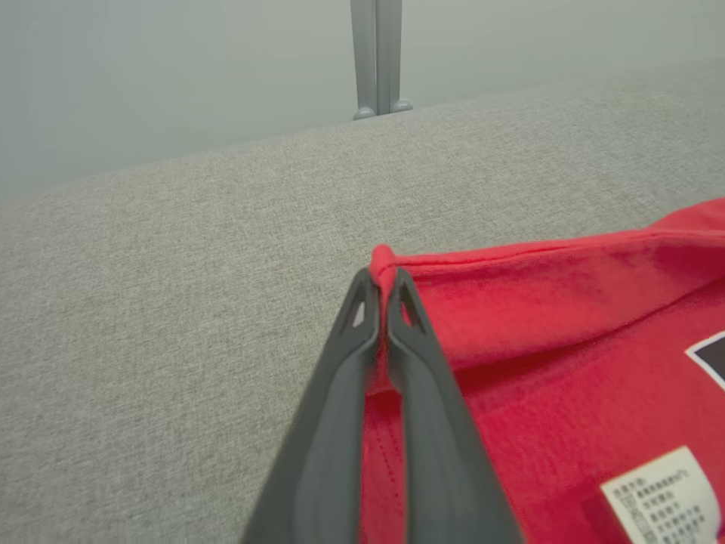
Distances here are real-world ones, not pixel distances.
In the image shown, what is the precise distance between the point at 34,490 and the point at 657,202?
323mm

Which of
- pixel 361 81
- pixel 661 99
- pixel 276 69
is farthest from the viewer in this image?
pixel 361 81

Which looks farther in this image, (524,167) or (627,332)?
(524,167)

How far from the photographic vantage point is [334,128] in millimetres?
311

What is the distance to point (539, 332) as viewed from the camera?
14.5 cm

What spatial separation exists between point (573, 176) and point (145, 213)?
0.897 feet

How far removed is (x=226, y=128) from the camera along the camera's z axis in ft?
1.857

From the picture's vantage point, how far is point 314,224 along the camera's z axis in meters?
0.211

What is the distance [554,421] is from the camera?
0.135m

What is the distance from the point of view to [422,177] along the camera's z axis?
238mm

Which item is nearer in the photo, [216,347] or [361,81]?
[216,347]

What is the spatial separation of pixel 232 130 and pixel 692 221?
1.876 feet

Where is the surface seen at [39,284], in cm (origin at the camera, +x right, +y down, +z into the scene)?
(-17.5, 0.7, 19.9)

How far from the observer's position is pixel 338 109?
1.958 feet

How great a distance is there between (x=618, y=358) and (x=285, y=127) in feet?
1.857

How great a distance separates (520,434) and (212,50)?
56.6cm

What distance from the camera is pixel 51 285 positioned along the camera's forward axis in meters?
0.197

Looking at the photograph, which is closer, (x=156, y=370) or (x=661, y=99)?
(x=156, y=370)

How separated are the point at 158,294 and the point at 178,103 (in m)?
0.449

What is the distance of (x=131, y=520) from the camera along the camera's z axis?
0.404ft

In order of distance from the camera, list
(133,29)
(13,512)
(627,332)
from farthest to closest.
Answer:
(133,29)
(627,332)
(13,512)

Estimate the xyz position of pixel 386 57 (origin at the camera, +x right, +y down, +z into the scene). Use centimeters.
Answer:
(3.7, -33.5, 56.3)

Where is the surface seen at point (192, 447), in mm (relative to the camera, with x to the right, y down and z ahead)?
(-62, 64, 137)
